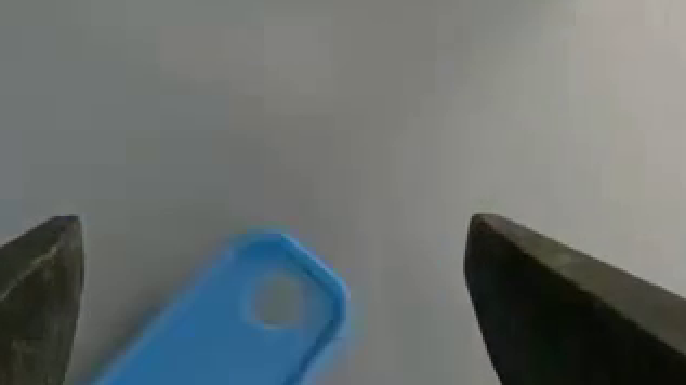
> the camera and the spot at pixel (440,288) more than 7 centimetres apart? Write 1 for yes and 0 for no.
1
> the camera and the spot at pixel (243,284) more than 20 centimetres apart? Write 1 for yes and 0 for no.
0
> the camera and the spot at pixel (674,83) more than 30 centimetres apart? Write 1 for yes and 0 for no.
0
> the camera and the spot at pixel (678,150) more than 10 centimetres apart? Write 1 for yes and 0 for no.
1
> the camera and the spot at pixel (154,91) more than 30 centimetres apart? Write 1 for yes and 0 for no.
0
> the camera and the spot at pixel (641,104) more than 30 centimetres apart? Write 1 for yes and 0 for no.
0
